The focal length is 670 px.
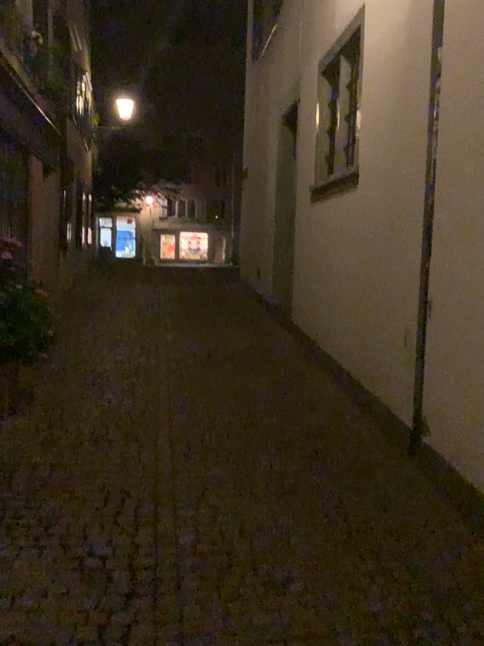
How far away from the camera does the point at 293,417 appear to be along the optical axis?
193 inches

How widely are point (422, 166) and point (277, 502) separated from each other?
2.17 metres

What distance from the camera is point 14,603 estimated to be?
2651mm

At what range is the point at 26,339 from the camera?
4.83 meters

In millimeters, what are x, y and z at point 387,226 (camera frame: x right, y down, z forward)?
(1004, -669, 4567)

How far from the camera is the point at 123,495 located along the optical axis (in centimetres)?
367

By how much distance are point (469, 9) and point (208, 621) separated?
3125 mm

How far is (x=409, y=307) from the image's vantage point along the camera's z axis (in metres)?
4.13

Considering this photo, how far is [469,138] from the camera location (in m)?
3.38

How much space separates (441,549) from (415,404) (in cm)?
113

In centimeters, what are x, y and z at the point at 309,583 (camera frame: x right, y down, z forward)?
(28, 107, 281)

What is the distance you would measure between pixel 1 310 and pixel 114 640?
2792mm

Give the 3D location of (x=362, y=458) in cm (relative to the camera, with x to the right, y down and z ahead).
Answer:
(75, 83, 417)

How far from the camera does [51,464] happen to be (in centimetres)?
400

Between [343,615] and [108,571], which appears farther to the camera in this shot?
[108,571]

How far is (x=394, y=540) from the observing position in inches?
125

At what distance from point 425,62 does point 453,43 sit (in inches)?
16.7

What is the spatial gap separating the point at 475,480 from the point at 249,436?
1660 mm

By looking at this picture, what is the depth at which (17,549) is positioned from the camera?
3.06 m
